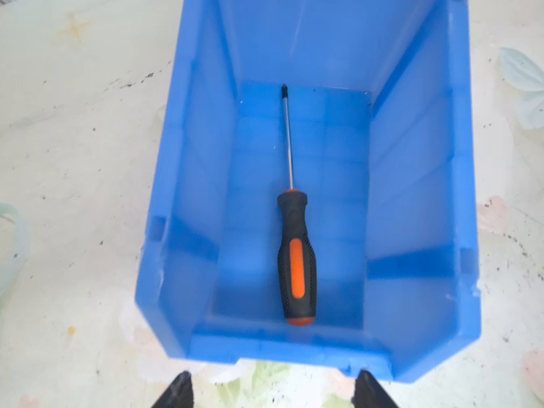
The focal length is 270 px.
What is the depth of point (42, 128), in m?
0.253
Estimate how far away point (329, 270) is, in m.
0.232
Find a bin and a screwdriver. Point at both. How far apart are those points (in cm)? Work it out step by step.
Bin: pixel (370, 61), depth ≈ 22.8 cm
Screwdriver: pixel (297, 262), depth ≈ 20.3 cm
Offset in the image plane ≈ 16.7 cm
Depth offset = 22.8 − 20.3 = 2.5 cm
Straight-line distance = √(offset in the image plane² + depth offset²) = √(16.7² + 2.5²) = 16.9 cm
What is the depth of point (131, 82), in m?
0.262
